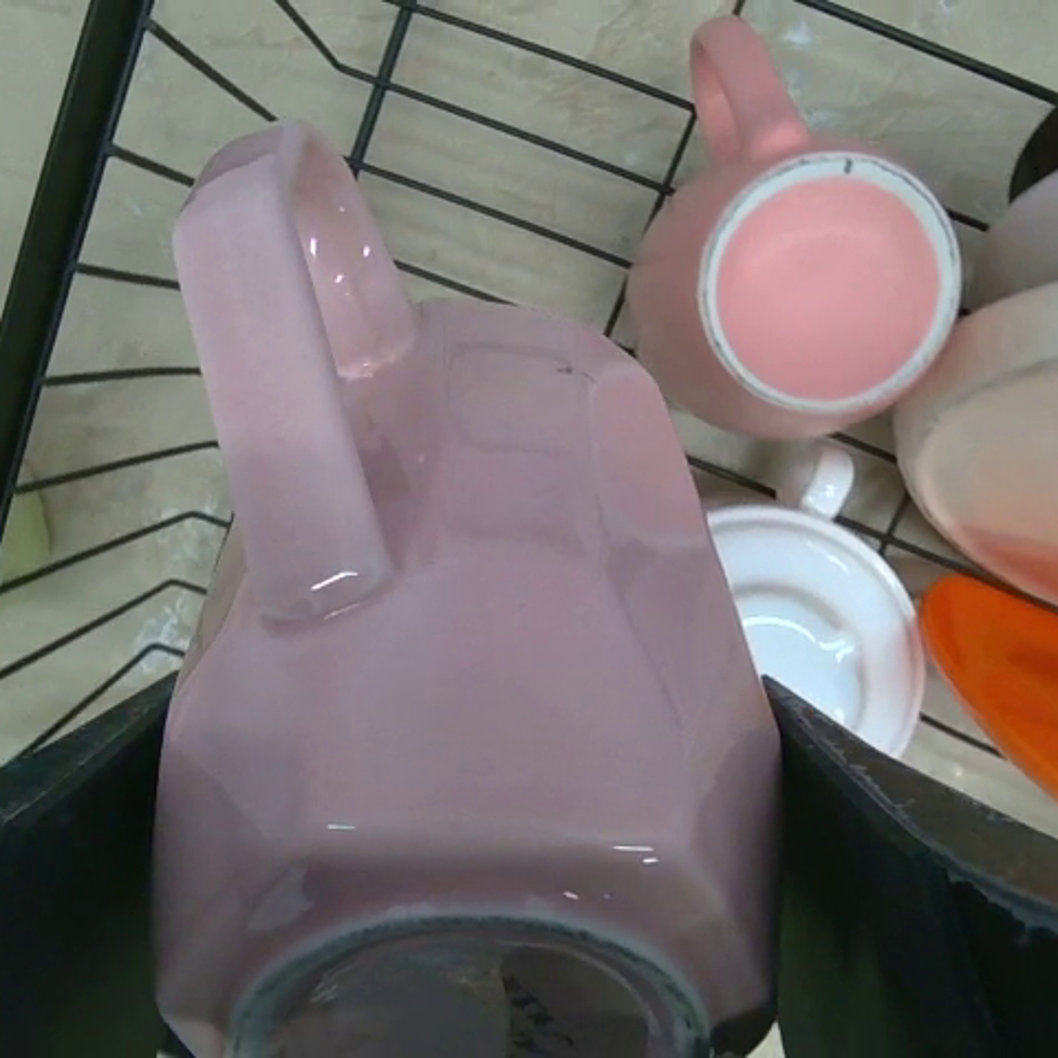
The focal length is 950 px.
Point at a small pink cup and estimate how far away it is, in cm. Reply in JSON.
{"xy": [796, 276], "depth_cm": 21.1}
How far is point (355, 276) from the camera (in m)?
0.123
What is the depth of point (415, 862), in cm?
9.0
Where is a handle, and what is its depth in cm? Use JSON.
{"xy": [303, 320], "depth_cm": 10.3}
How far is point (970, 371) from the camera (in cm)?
23.0
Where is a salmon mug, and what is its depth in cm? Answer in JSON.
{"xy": [463, 876], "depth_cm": 9.0}
